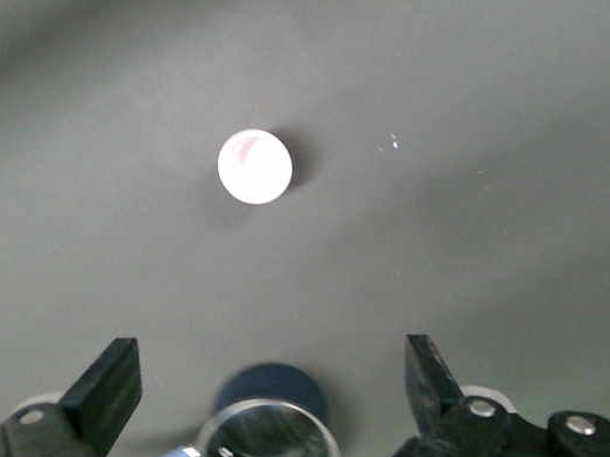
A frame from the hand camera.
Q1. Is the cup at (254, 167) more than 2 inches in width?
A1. yes

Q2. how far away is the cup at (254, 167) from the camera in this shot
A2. roughly 0.54 meters

